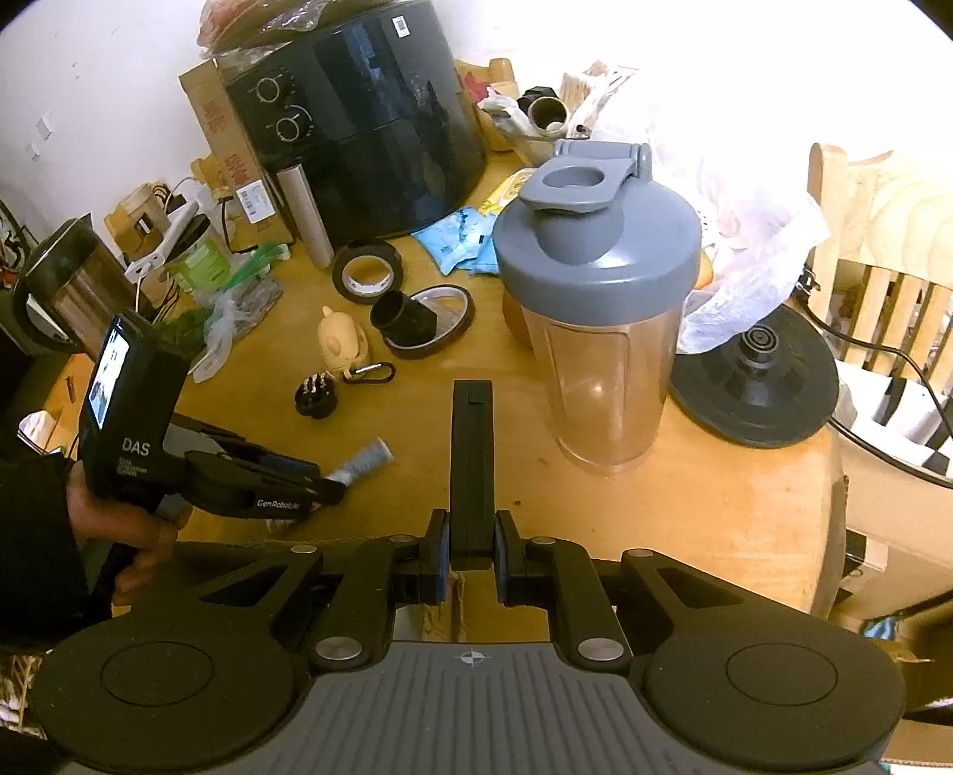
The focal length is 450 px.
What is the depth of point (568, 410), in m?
0.251
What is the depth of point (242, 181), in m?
0.512
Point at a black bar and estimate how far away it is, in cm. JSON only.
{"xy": [472, 453], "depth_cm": 14.0}
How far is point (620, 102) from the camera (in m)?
0.288
